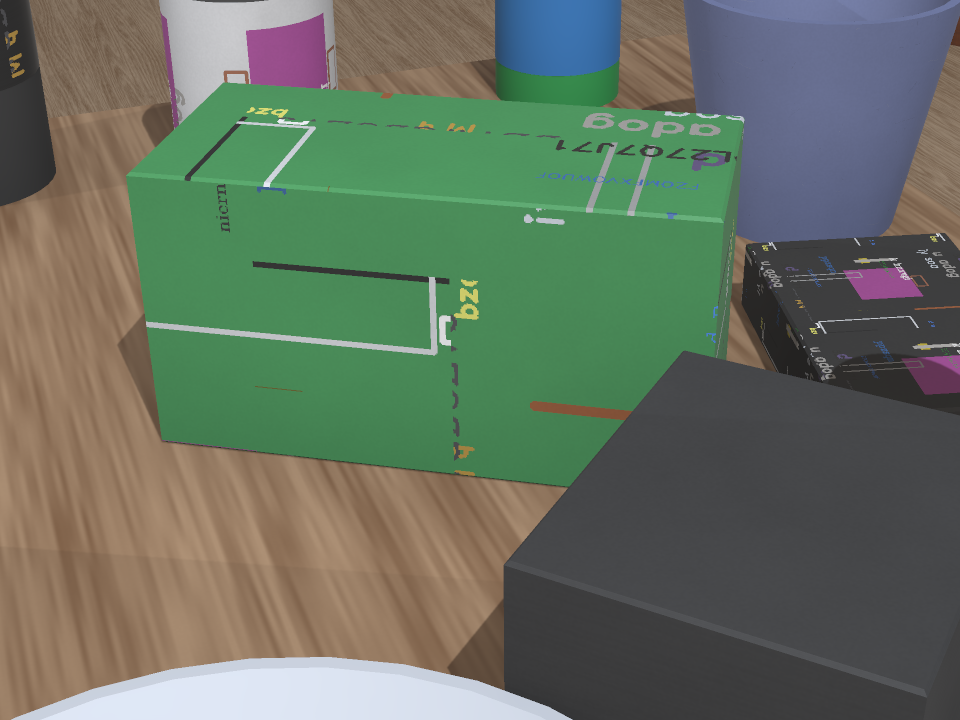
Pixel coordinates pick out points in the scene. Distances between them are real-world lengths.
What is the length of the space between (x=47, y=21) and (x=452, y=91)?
2872 mm

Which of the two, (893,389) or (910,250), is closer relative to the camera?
(893,389)

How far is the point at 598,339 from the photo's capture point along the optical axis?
1.191 feet

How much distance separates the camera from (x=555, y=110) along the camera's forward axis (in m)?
0.400

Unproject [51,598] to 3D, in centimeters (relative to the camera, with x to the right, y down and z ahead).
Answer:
(-9.7, 5.4, 35.1)

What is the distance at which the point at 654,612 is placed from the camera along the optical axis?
10.46 inches

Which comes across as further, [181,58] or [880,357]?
[181,58]

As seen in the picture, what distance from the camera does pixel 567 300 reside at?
36.0 centimetres

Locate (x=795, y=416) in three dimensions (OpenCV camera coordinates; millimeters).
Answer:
(64, 12, 318)

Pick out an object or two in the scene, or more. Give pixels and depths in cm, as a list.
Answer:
- box (861, 314): 41.8 cm

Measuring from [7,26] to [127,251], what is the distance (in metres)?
0.088

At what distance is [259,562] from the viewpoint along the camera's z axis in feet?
1.186

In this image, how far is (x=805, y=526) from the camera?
11.22 inches

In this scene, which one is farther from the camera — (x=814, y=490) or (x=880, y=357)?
(x=880, y=357)

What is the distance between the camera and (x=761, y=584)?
0.270 m

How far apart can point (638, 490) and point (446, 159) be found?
0.370 feet

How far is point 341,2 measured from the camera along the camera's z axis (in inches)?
133.07

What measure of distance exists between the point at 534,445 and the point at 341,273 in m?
0.063
